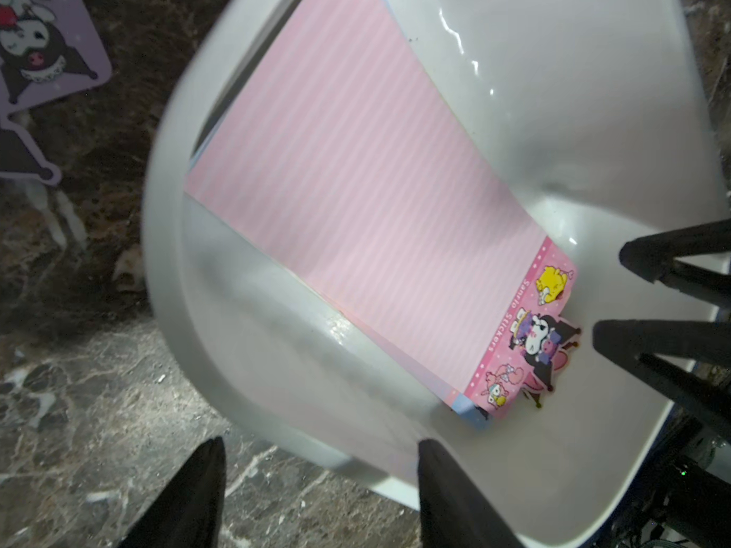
- more distant of point [473, 10] / point [577, 128]: point [577, 128]
- point [628, 36] depth (from camera) (cm): 12.5
- sensor-to-point [508, 311] distance (cm): 19.9
- point [484, 353] compared to point [155, 48], nearer: point [155, 48]
- est. distance point [577, 128] to point [155, 48] (cm): 16.3
- depth reading for point [720, 117] (cm): 31.4
